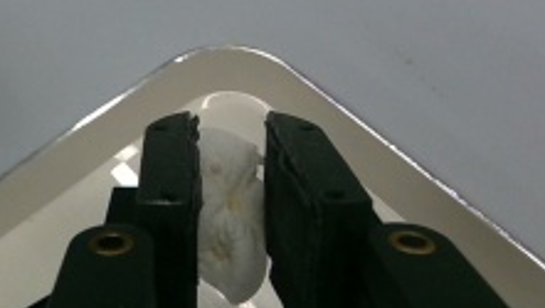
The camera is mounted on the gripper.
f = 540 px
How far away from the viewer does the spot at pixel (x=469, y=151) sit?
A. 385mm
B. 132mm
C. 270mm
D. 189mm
D
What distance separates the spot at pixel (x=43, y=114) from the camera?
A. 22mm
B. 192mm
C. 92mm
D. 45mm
B
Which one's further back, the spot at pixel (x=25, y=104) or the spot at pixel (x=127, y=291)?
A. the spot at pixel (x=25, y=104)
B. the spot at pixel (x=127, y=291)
A
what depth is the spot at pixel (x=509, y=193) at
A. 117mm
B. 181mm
B
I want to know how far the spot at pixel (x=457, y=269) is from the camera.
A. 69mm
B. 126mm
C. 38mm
A
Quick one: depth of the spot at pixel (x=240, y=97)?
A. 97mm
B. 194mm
B
